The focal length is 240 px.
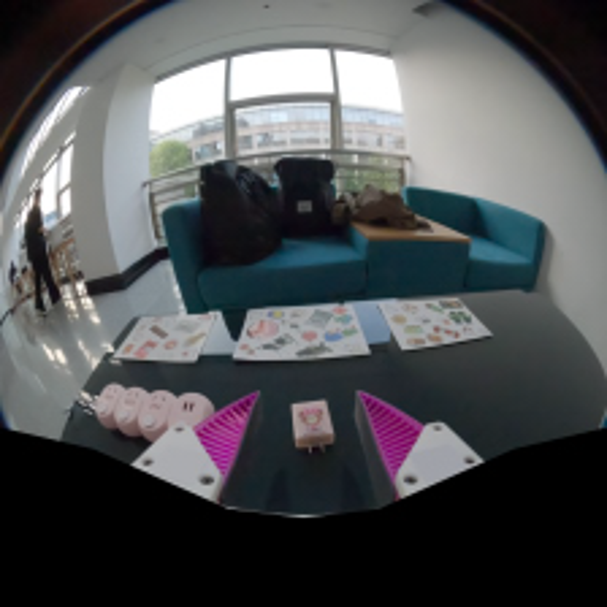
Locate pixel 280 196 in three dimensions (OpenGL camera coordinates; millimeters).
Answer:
(-117, 527, -1093)

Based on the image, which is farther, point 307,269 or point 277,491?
point 307,269

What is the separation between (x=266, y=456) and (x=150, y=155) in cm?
352.9

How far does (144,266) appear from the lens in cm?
236.6

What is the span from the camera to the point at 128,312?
5.078 ft

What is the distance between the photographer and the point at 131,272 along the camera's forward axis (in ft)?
6.890

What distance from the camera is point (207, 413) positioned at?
0.235 metres

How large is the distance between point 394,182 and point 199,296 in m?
2.662

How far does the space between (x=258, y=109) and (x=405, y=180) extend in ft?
6.568

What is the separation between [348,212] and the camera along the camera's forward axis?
0.953 m

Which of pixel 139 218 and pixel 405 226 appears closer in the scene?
pixel 405 226

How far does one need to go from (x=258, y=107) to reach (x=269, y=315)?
9.641ft

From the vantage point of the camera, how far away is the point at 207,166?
0.619m

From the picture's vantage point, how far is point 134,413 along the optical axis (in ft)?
0.697

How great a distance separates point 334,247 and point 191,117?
285.8 cm

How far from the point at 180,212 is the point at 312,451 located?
0.786 metres

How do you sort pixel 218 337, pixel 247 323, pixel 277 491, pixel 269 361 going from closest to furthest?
pixel 277 491 < pixel 269 361 < pixel 218 337 < pixel 247 323

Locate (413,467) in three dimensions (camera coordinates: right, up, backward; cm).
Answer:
(4.2, -6.3, -6.6)

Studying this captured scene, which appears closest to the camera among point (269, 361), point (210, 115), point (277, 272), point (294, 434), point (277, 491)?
point (277, 491)

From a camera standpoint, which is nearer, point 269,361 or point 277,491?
point 277,491

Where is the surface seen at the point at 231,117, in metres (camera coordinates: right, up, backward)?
(-0.883, 2.253, -2.111)

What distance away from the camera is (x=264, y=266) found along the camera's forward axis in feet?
2.637

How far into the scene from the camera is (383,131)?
219.9cm
